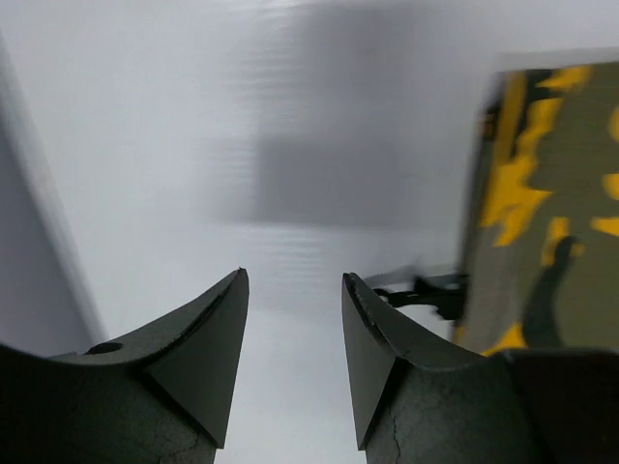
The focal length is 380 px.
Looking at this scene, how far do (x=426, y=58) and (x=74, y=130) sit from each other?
0.155m

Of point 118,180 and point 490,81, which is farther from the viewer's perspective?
point 118,180

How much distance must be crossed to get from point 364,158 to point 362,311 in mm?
86

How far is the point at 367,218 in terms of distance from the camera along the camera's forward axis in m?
0.183

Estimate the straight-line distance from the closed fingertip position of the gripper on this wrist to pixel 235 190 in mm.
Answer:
56

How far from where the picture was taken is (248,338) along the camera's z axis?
22.7 cm

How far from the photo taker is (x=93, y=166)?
0.177 m

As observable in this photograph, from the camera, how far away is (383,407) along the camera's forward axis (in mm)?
72

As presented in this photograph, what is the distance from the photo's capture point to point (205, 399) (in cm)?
9.5

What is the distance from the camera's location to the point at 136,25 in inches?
5.78

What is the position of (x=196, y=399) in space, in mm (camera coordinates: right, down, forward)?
(-26, 39, 88)

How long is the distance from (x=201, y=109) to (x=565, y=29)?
145 mm

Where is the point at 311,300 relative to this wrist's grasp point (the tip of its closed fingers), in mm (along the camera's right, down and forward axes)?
(8, 19, 60)

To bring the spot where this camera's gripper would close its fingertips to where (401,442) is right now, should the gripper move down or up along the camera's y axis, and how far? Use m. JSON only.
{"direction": "down", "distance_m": 0.019}

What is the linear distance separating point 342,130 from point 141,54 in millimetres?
88

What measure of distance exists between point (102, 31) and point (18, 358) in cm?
15.3

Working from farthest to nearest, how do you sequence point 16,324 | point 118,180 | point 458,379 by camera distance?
point 16,324 > point 118,180 > point 458,379

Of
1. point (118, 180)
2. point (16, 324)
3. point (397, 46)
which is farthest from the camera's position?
point (16, 324)

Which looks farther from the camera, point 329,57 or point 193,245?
point 193,245

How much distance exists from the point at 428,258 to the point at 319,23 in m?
0.119

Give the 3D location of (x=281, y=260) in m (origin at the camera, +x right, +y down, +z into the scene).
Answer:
(-0.014, 0.014, 0.198)

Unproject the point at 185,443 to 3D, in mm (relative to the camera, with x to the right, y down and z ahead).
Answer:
(-26, 45, 80)

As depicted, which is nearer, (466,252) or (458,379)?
(458,379)

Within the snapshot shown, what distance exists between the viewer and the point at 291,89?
0.156 metres

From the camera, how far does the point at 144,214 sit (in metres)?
0.188

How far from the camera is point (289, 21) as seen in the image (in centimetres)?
14.3

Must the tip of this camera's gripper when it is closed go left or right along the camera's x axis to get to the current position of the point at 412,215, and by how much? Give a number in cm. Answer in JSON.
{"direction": "right", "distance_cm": 5.6}
